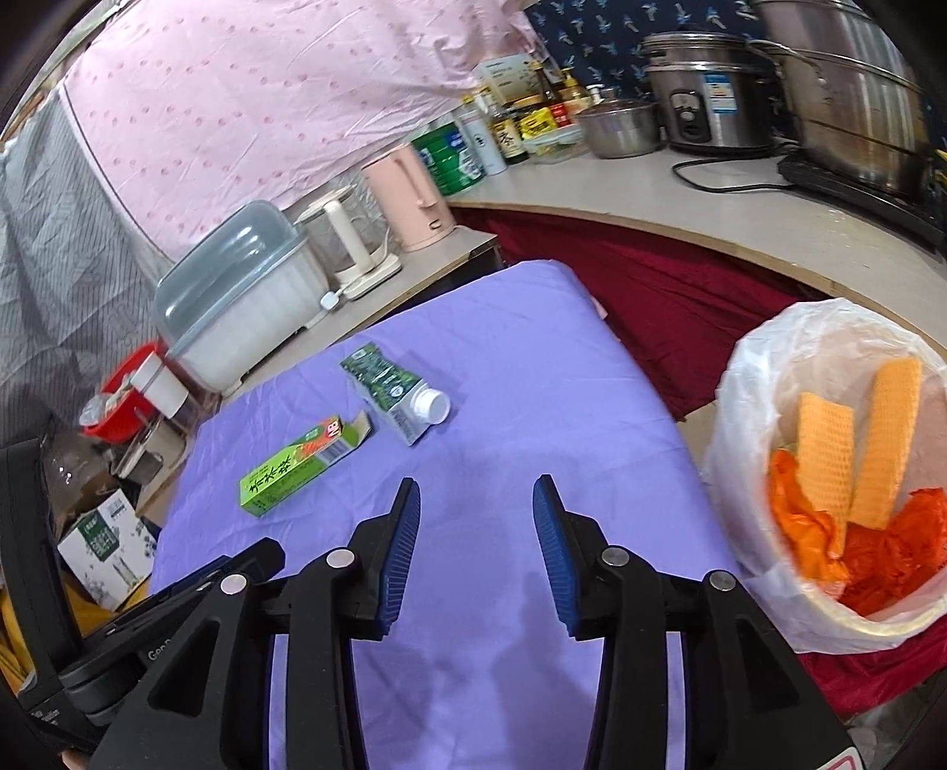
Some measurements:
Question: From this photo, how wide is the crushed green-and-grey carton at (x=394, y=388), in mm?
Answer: around 43 millimeters

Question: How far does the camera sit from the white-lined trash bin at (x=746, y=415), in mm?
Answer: around 168 millimeters

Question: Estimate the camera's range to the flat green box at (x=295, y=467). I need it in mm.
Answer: around 324 millimeters

